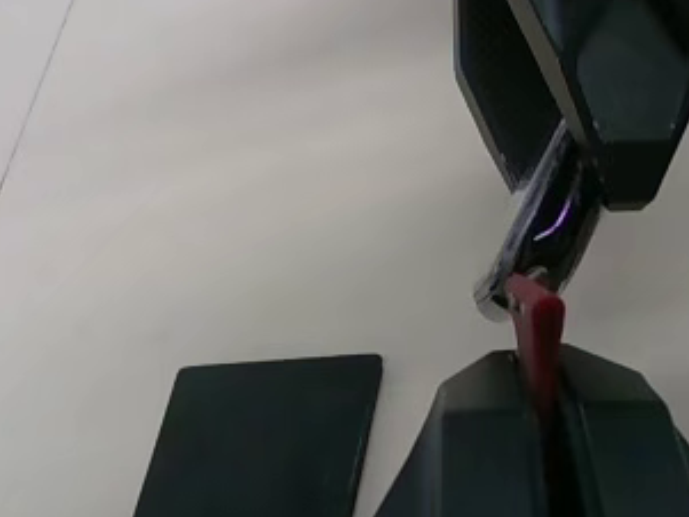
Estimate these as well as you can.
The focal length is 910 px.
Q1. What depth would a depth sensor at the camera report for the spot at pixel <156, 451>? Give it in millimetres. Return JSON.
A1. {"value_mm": 248}

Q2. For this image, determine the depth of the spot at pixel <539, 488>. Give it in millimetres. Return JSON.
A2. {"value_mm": 68}

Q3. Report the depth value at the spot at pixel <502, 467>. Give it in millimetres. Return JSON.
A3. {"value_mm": 69}

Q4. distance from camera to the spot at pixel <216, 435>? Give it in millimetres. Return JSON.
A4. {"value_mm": 237}

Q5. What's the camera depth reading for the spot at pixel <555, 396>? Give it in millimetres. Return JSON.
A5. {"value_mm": 79}

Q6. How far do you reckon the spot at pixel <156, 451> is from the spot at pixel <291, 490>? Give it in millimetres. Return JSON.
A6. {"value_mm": 50}

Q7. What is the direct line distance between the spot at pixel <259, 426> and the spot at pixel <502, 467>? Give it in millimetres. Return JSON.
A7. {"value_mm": 166}

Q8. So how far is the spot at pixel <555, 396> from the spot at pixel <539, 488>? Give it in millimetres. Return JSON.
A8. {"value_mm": 14}

